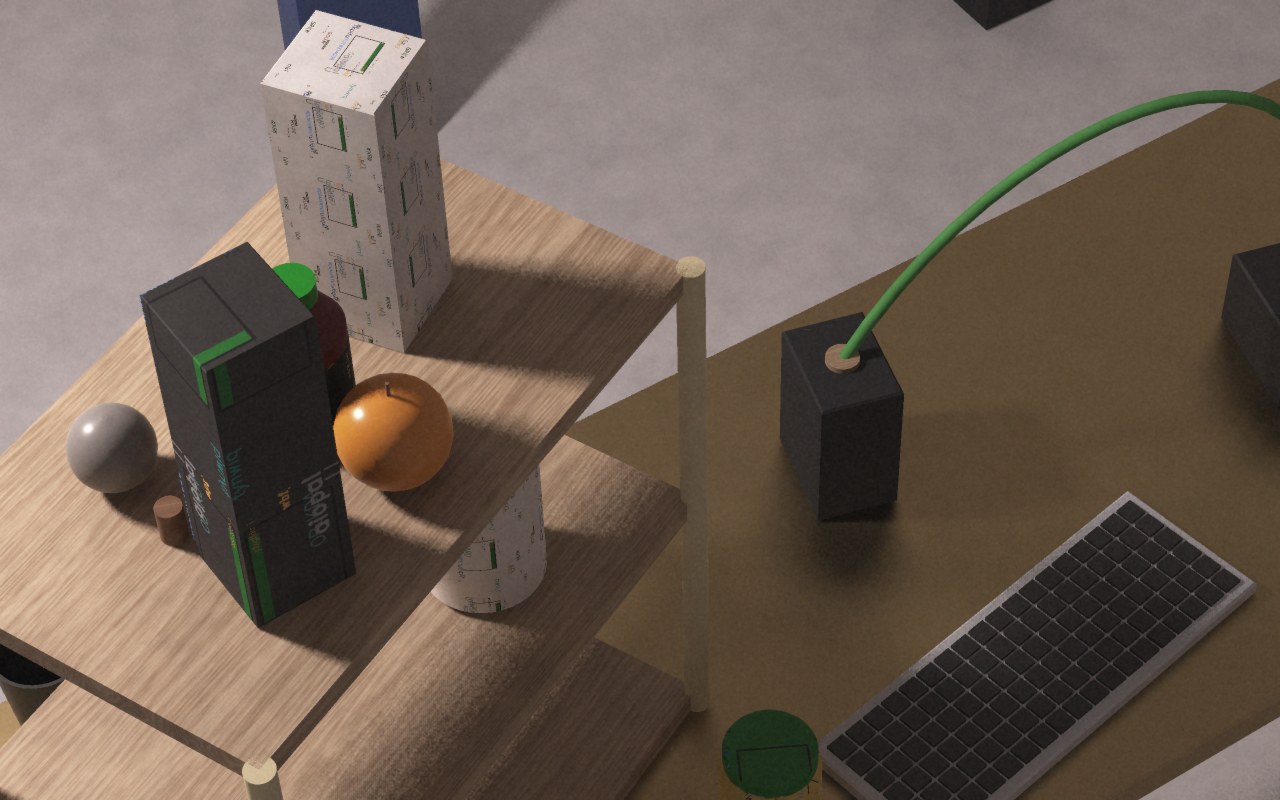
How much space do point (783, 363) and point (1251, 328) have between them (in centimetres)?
40.1

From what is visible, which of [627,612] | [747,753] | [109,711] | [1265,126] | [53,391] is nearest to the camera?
[109,711]

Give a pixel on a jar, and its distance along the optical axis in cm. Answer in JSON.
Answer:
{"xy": [769, 759], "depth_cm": 199.6}

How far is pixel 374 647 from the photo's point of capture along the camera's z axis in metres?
1.623

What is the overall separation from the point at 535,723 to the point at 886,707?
10.28 inches

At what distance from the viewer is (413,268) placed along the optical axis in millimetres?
1734

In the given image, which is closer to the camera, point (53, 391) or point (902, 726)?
point (902, 726)

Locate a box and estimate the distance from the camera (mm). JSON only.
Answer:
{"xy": [361, 173], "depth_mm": 1653}

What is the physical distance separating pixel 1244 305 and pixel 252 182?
1643 millimetres

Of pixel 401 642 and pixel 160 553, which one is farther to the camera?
pixel 401 642

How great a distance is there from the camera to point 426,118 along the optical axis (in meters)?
1.686

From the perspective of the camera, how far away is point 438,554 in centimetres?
165.5

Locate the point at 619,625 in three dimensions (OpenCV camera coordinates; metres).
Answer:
(-0.016, 0.174, 2.203)

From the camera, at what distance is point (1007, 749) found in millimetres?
2101

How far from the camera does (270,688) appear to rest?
5.229 feet

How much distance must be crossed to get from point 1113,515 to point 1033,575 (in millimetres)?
88

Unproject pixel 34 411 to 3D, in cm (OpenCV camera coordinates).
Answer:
(-71.8, 1.4, 339.0)

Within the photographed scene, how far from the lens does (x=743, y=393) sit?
236.0 cm

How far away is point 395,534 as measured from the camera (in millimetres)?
1665
